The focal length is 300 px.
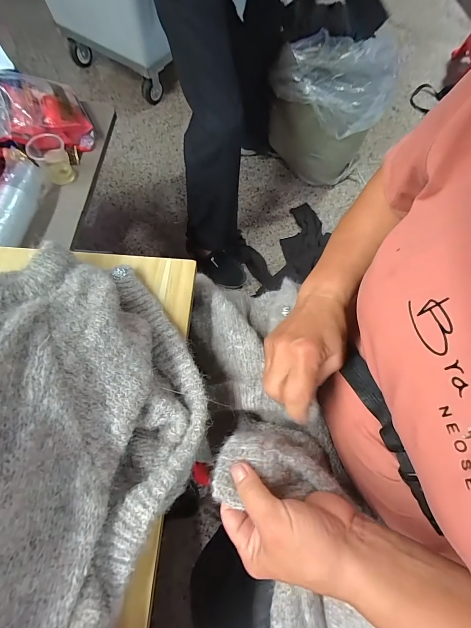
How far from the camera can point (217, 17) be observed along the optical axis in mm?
695

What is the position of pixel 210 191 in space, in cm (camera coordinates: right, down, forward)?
(-8.0, -40.0, 99.3)

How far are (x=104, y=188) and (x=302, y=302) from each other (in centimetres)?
125.6

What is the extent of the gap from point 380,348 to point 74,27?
1820 millimetres

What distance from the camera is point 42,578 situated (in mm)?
211

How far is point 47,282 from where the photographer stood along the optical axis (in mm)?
280

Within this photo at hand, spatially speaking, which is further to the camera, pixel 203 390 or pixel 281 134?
pixel 281 134

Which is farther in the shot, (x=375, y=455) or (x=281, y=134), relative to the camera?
(x=281, y=134)

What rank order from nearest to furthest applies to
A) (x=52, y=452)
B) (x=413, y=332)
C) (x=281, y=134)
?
(x=413, y=332)
(x=52, y=452)
(x=281, y=134)

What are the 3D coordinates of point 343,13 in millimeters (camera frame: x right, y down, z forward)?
(370, -1027, 1036)

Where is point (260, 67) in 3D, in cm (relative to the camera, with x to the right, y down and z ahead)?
(7.7, -77.3, 95.3)

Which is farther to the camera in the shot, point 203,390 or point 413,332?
point 203,390

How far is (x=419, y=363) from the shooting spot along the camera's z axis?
0.192m

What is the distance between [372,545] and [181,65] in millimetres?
1047

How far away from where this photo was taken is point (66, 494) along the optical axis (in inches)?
8.96

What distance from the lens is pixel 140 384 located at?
26.4cm

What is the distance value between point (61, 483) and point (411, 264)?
0.977 feet

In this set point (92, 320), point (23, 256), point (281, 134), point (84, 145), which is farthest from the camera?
point (281, 134)

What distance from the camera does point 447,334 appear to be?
0.588 ft

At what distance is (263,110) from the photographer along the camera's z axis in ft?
3.573

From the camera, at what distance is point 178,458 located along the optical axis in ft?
0.842

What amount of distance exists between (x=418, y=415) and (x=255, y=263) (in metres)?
1.005

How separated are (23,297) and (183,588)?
0.935 metres
